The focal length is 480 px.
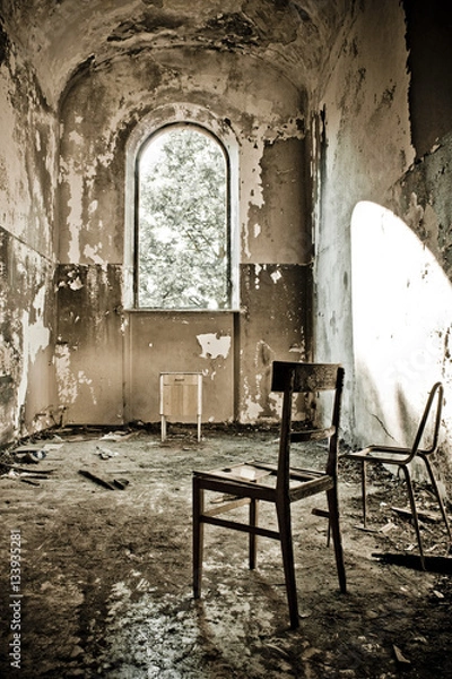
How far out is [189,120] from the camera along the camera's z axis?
679 centimetres

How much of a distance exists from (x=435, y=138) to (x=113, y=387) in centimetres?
473

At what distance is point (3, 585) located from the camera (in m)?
2.06

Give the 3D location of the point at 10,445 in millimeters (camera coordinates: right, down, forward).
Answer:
(-2194, 1077, 4848)

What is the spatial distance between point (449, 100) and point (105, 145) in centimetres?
486

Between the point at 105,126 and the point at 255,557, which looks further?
the point at 105,126

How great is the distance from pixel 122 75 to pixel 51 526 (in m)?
6.12

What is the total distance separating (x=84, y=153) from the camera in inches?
256

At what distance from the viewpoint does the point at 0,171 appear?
4.69 m

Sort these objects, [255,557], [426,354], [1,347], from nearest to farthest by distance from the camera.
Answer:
[255,557]
[426,354]
[1,347]

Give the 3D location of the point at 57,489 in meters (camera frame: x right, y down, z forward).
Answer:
(-1.28, 1.13, 3.59)

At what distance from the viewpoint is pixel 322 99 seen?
5.89 meters

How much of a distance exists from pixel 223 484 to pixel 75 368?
481 cm

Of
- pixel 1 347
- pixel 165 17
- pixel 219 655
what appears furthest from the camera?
pixel 165 17

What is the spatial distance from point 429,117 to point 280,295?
3469 millimetres

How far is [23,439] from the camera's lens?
17.0ft

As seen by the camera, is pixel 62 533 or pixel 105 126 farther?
pixel 105 126

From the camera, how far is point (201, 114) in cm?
671

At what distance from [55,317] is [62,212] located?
1441 mm

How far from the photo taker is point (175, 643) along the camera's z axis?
5.37 feet

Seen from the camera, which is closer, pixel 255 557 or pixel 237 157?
pixel 255 557

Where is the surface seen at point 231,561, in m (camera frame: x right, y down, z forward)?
(0.02, 1.09, 2.33)

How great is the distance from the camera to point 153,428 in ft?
20.6
